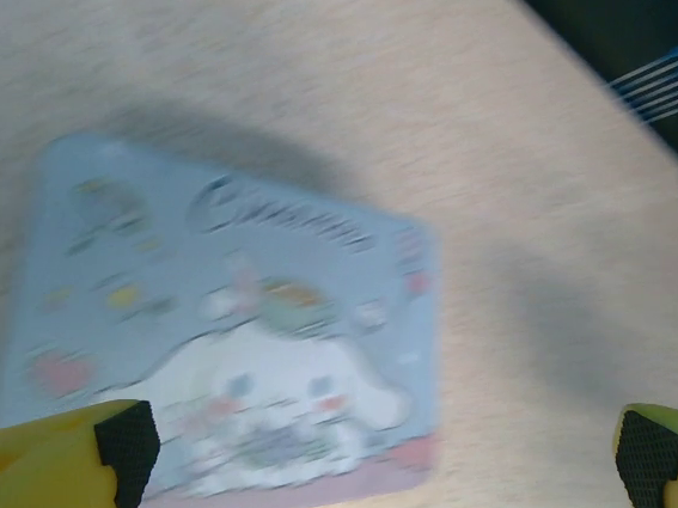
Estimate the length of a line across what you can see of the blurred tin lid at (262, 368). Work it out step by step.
Physical size: about 17.5 cm
Opposite edges: (8, 315), (437, 405)
Size in the image = sqrt((437 - 8)^2 + (405 - 315)^2) = 438 px
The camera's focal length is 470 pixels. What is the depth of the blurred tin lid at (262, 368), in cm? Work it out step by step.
Distance from the camera = focal length * physical size / size in the image = 470 * 17.5 / 438 = 18.8 cm
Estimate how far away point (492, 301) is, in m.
0.386
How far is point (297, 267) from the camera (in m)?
0.193
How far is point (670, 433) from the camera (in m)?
0.076
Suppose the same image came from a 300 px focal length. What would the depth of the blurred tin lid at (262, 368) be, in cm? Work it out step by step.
Distance from the camera = focal length * physical size / size in the image = 300 * 17.5 / 438 = 12.0 cm
